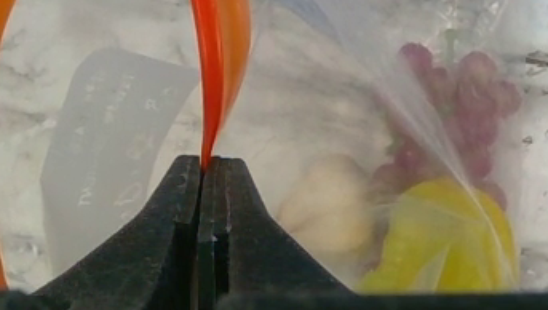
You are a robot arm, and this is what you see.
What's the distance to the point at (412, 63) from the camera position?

37.3 centimeters, roughly.

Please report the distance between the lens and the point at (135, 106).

40.8 centimeters.

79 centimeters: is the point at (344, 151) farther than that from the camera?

nope

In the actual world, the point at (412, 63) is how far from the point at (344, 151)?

It's about 6.0 centimeters.

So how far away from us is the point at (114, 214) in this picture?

About 40.1 centimeters from the camera.

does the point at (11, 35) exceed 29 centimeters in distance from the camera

yep

